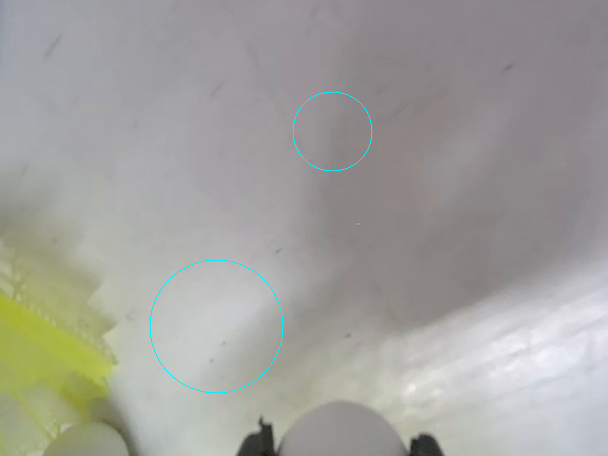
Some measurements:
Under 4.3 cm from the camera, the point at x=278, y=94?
no
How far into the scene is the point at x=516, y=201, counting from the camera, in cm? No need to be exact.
10 cm
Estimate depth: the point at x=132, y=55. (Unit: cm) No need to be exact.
11 cm
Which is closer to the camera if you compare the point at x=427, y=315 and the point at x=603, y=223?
the point at x=603, y=223
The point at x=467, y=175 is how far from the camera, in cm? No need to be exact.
10 cm
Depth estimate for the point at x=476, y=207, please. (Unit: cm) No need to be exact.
10 cm
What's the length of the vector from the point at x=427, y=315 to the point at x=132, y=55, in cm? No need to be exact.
9 cm
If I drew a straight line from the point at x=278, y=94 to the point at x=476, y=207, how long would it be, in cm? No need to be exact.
5 cm
